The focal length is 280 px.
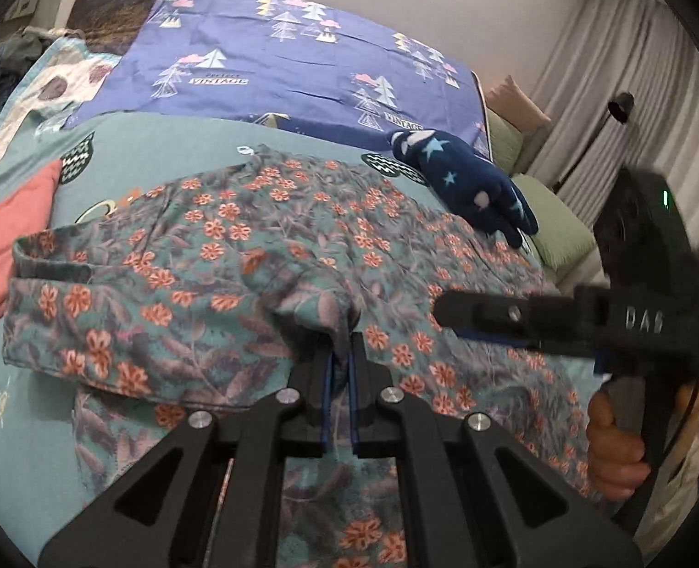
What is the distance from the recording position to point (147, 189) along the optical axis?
233 millimetres

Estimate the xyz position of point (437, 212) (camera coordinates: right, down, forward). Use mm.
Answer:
(125, -100, 375)

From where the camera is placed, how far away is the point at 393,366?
0.172 meters

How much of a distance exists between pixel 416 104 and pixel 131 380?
3.679 ft

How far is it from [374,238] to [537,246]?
107.9 centimetres

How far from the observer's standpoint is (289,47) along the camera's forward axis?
2.245 ft

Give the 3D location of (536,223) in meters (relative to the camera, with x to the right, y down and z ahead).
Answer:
(0.347, -0.107, 0.431)

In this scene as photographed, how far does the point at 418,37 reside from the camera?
91.4 cm

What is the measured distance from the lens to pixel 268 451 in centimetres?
5.6

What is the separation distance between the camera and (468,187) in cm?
38.4

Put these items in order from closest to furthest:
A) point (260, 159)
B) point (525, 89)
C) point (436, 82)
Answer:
point (260, 159) < point (436, 82) < point (525, 89)

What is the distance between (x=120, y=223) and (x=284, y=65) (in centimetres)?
79.3

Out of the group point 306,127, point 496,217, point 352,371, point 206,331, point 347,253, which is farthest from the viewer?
point 306,127

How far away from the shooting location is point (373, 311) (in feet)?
0.656

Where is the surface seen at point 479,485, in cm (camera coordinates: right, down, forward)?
(3.1, 4.8, 4.9)

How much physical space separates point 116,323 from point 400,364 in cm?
17.0

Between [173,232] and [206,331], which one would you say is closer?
[206,331]

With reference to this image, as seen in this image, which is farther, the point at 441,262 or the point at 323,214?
the point at 441,262

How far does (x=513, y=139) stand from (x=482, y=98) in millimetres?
283

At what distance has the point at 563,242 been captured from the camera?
929 millimetres

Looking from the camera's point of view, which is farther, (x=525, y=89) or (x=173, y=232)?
(x=525, y=89)

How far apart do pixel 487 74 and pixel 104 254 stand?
1738mm

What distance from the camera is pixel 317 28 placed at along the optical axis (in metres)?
0.721
